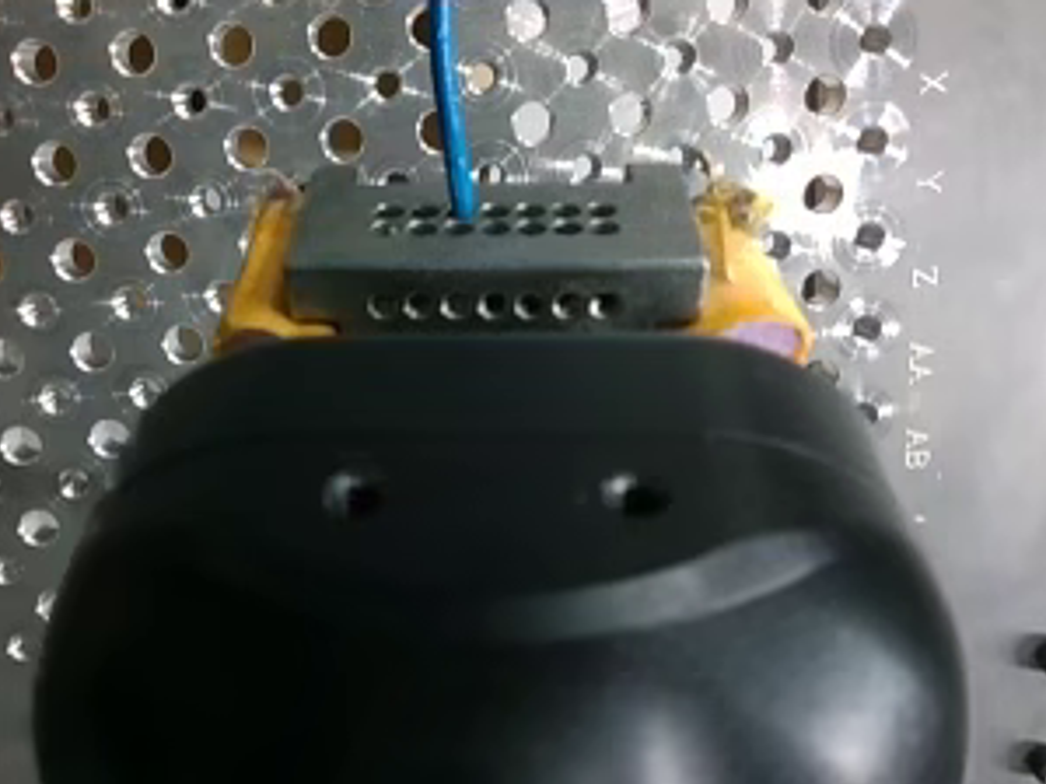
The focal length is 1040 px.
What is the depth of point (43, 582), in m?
0.248
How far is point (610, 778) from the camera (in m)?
0.066
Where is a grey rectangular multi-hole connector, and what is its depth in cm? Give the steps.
Position in the image: (578, 253)
Endpoints: (291, 252), (700, 247)
Apparent size = sqrt((700 - 291)^2 + (252 - 247)^2) = 409 px
True size: about 4.7 cm
Depth = focal length * true size / apparent size = 1040 * 4.7 / 409 = 12.0 cm
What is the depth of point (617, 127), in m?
0.221
